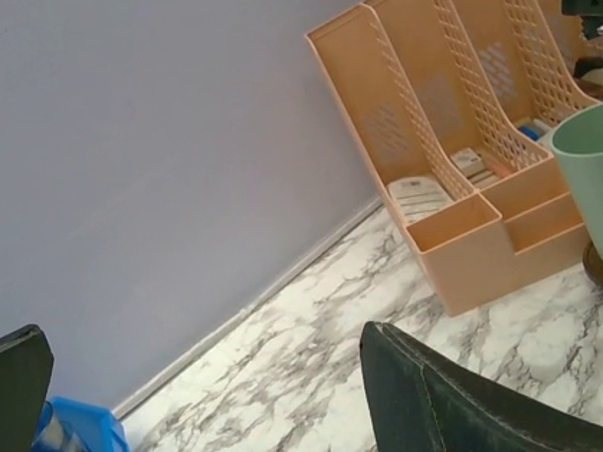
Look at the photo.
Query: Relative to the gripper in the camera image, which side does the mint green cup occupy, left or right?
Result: right
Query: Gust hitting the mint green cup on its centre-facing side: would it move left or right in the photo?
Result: right
